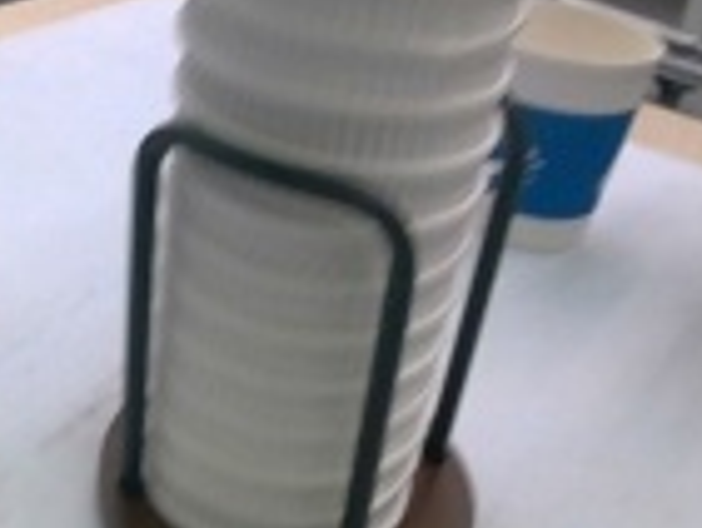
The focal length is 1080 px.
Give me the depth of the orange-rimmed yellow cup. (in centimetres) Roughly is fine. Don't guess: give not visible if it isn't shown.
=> not visible
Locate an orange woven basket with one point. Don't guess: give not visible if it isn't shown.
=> not visible
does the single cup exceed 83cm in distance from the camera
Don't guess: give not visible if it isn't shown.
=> No
